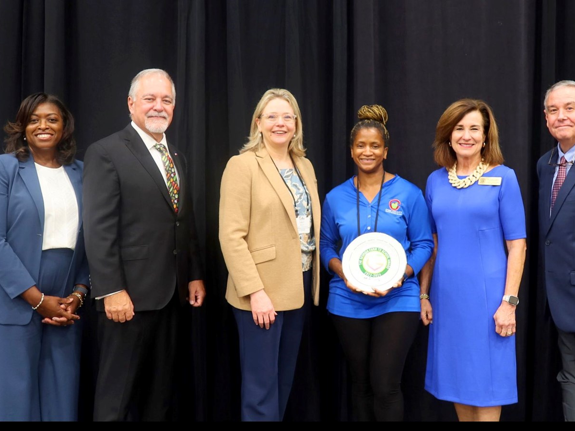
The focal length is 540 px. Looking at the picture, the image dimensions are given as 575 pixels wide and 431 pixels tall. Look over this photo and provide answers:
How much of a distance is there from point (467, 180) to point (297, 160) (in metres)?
0.77

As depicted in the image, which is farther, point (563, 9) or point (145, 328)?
point (563, 9)

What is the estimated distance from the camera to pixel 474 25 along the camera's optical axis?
3077 mm

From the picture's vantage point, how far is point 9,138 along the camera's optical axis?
2397 mm

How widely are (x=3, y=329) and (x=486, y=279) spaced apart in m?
2.04

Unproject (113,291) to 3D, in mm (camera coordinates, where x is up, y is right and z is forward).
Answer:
(-299, -686, 2154)

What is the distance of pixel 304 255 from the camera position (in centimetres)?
243

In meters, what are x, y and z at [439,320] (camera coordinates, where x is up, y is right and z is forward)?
(-0.47, 0.68, 2.43)

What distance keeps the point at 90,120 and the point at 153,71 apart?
842mm

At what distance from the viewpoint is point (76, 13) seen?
306 cm

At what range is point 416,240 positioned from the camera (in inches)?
95.8

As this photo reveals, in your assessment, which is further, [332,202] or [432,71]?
[432,71]

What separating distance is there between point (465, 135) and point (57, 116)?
5.84 feet

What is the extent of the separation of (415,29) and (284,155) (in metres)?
1.25

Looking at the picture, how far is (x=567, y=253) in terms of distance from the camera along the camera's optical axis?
7.86 feet

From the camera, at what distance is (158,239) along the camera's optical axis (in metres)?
2.27

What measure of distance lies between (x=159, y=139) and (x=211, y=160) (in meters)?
0.69

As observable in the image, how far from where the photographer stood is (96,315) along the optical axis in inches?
119

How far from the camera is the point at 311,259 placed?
8.13 feet

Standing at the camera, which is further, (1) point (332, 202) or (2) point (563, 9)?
(2) point (563, 9)

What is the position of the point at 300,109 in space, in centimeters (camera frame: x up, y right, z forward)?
(60, 8, 309)
